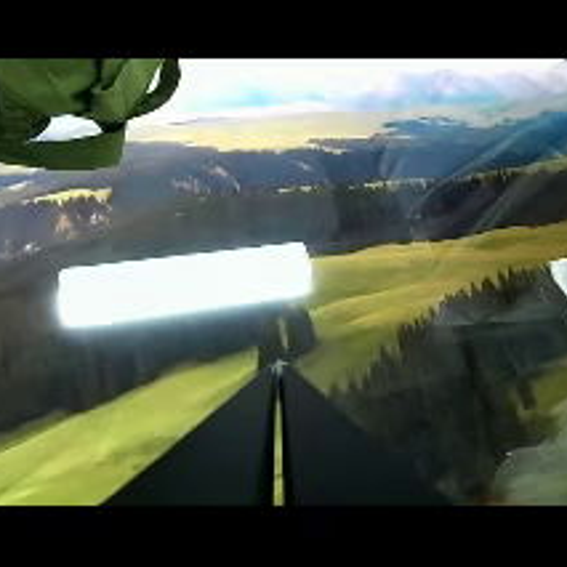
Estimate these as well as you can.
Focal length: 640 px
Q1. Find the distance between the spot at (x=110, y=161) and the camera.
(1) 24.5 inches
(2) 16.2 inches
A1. 1

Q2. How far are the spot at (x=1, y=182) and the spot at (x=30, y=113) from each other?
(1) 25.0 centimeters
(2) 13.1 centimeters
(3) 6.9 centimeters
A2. 3

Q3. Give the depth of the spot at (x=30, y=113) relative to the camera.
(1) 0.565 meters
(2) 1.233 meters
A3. 1

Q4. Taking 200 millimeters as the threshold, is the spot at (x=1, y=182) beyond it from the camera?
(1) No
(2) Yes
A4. 2

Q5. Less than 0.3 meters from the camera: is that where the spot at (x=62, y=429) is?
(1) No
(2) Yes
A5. 1

